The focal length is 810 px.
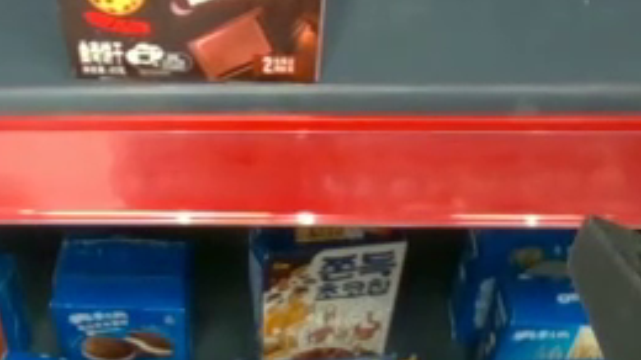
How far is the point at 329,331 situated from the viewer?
2.004 ft

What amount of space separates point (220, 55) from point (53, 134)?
0.056 meters

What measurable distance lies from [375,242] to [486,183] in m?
0.320

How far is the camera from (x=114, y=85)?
252 millimetres

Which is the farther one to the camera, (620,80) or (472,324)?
(472,324)

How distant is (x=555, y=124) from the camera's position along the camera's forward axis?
24.5 centimetres

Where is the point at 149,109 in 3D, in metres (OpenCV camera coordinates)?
(-0.053, -0.022, 0.249)

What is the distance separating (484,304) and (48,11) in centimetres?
42.0

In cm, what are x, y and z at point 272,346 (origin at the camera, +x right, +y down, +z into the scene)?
(-3.8, 12.8, 61.4)

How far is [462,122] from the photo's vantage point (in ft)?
0.798

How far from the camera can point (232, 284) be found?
66.8 cm

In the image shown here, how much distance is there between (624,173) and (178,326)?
410 mm

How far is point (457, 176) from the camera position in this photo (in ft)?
0.801

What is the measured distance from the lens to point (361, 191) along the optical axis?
0.243 metres

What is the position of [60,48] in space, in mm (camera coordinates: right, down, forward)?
(-88, -44, 269)

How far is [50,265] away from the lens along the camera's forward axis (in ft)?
2.116

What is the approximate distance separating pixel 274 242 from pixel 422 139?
32.7cm

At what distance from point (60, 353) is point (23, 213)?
0.409m

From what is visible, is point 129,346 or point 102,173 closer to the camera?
point 102,173

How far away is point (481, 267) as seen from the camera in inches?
24.52
